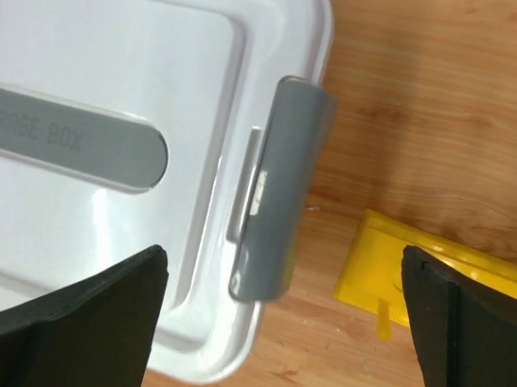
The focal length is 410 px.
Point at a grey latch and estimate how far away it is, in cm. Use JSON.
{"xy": [302, 110], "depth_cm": 18.1}
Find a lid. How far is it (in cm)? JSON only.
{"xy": [98, 145], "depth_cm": 20.3}
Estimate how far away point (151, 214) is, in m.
0.200
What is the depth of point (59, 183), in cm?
20.9
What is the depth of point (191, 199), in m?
0.195
